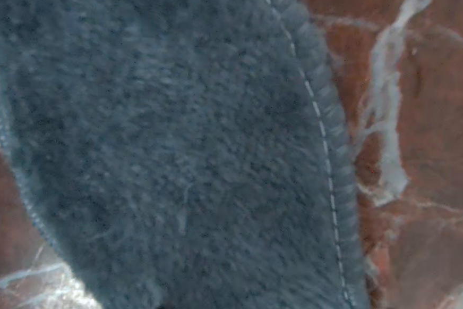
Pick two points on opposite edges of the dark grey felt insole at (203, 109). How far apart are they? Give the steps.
True size ≈ 8.4 cm
Endpoints: (11, 164), (330, 73)
Size in the image = √((330 − 11)² + (164 − 73)²) = 332 px
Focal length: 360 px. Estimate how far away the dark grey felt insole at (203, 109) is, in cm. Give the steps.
Depth = focal length × true size / size in the image = 360 × 8.4 / 332 = 9.1 cm
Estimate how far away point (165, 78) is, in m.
0.09
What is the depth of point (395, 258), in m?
0.10
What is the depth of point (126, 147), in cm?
9.0
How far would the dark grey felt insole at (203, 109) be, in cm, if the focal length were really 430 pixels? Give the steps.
Depth = focal length × true size / size in the image = 430 × 8.4 / 332 = 10.9 cm
